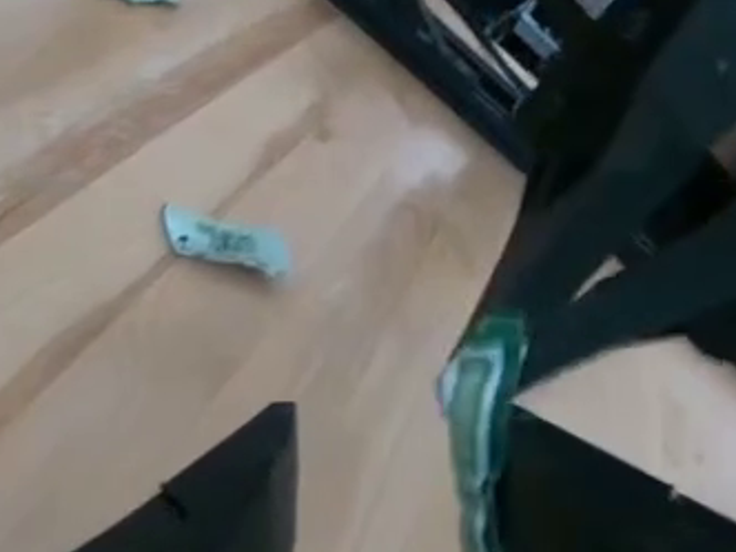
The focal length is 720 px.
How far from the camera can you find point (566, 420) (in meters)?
0.384

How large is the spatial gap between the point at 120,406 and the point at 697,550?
20.3cm

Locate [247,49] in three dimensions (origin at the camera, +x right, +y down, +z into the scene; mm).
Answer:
(-70, -129, 412)

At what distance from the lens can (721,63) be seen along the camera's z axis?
4.74 inches

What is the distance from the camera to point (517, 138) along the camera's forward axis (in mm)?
527

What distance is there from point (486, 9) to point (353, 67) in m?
0.315

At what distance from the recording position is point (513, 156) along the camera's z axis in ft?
1.744

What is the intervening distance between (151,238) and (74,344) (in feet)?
0.207

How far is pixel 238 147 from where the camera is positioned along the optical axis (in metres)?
0.354

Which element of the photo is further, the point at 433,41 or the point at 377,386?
the point at 433,41

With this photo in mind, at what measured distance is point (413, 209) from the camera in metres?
0.418

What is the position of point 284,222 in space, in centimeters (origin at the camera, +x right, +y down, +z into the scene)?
(-4.0, -2.5, 34.1)

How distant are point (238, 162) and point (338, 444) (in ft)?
0.483

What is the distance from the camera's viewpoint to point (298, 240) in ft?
1.111

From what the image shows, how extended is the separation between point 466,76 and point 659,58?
16.35 inches

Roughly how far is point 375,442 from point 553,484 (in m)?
0.216

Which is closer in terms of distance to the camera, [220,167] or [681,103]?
[681,103]

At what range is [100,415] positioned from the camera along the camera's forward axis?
8.90 inches

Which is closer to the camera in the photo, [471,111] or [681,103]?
[681,103]

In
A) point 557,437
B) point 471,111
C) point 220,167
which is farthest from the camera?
point 471,111

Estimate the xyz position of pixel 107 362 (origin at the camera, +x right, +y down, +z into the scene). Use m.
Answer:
(-0.089, 0.030, 0.239)

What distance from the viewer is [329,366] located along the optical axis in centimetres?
30.2

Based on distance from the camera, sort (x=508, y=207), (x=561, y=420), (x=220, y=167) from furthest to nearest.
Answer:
(x=508, y=207)
(x=561, y=420)
(x=220, y=167)
